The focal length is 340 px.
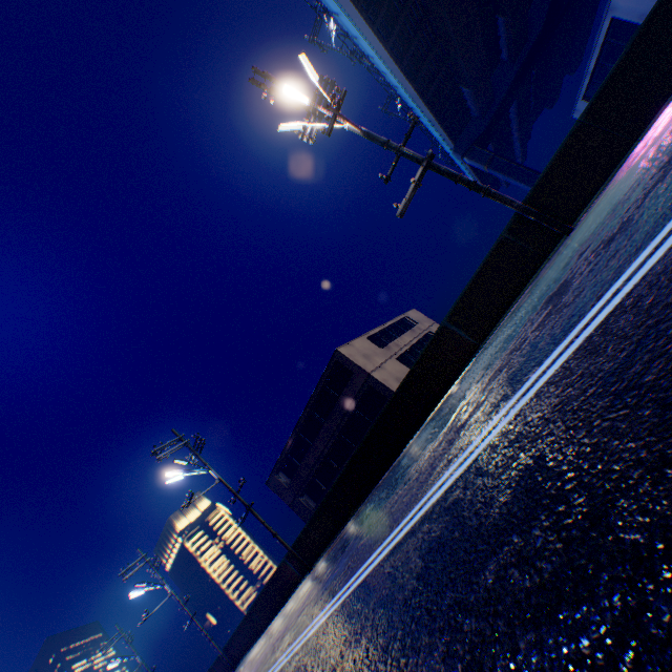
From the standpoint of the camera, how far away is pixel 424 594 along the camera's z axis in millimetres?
1688

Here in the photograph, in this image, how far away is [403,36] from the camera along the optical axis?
70.5ft

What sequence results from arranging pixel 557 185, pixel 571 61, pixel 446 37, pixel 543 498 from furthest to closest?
pixel 571 61
pixel 446 37
pixel 557 185
pixel 543 498

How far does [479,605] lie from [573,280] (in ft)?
11.5

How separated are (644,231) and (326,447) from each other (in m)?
26.5

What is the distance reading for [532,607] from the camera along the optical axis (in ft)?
3.09

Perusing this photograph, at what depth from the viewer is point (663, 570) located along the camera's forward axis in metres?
0.68

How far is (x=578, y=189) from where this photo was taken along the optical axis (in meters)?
7.95

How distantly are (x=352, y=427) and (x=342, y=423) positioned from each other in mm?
985

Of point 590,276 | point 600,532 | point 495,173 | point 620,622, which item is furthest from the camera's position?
point 495,173

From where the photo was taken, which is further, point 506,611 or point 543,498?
point 543,498

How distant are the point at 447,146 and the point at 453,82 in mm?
11988

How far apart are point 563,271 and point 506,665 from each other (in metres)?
5.13

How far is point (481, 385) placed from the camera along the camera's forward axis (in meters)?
4.71

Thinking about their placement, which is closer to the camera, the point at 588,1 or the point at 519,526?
the point at 519,526

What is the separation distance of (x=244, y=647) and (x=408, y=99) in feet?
136

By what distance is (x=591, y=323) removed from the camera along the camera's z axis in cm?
211

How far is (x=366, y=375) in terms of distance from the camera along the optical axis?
23.6 meters

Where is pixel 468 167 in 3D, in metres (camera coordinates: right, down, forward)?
(19.69, -24.98, 49.81)

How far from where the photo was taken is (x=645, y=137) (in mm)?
6836

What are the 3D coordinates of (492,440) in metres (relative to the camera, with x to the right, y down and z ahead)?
(1.12, 0.74, 2.39)

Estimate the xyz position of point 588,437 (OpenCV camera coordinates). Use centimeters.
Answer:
(95, 38, 126)
